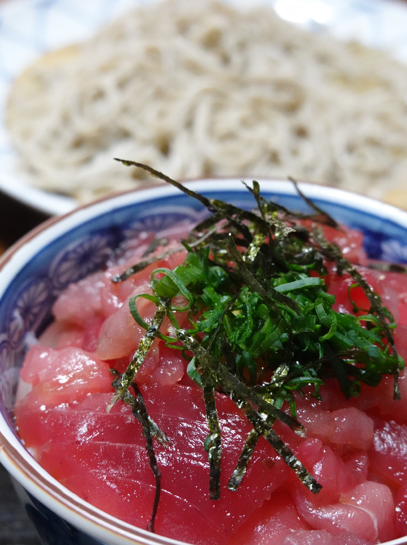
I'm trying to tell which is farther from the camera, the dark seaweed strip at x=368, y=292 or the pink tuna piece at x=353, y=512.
That would be the dark seaweed strip.

